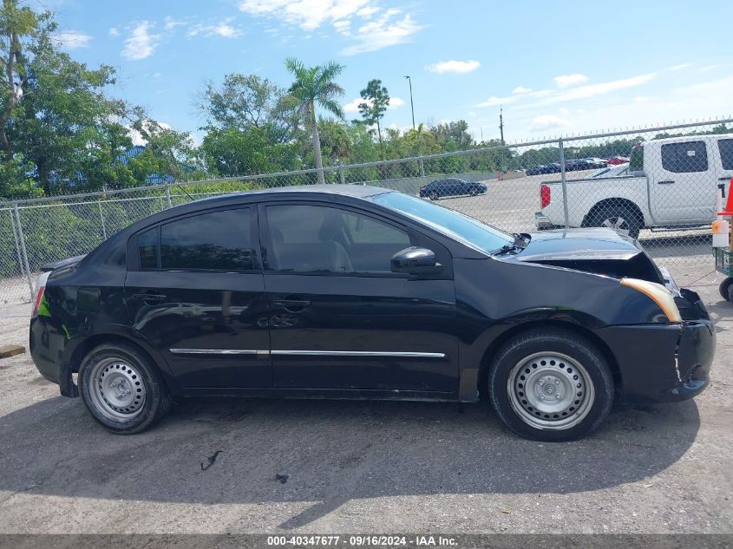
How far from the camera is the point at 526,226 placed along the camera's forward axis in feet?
34.3

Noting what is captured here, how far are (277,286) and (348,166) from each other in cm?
539

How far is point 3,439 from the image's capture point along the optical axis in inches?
200

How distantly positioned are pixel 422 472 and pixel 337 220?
1.72 meters

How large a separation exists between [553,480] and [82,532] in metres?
2.60

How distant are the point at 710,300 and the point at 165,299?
6.17 metres

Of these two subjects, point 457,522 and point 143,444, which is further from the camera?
point 143,444

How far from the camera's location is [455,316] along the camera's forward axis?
4109mm

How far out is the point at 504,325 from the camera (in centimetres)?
404

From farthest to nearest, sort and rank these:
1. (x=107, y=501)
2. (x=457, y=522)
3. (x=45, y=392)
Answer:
1. (x=45, y=392)
2. (x=107, y=501)
3. (x=457, y=522)

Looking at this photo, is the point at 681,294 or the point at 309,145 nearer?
the point at 681,294

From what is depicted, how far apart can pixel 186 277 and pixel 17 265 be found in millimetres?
11253

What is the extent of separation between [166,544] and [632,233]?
10335 millimetres

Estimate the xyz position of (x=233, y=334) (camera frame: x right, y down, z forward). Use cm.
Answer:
(-92, 41, 454)

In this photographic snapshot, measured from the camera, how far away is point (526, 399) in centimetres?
411

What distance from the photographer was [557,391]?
406 centimetres

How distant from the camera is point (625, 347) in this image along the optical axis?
393 centimetres

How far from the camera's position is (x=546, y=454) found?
3.95 meters

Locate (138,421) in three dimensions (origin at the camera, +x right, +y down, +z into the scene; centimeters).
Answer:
(-168, 108, 486)

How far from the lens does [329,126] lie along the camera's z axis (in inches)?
1885

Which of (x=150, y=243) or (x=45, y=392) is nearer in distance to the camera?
(x=150, y=243)

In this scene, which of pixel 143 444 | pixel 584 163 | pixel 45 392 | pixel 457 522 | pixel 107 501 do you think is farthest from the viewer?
pixel 584 163

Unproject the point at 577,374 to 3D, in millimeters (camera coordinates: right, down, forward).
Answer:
(1286, 609, 4016)
